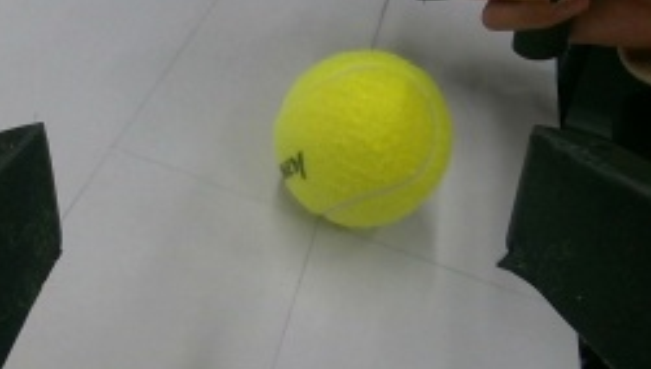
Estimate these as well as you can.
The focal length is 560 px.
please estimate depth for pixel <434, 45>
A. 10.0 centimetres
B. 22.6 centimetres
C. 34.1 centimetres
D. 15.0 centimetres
C.
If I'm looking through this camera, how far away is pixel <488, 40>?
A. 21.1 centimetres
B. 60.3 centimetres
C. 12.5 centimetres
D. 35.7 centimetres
D.
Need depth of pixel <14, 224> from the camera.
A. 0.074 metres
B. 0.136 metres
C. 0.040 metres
A.
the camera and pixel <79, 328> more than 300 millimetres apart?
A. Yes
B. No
B.
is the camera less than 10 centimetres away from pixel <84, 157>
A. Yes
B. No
B.
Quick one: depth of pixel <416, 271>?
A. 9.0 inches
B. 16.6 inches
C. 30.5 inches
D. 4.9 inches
A.
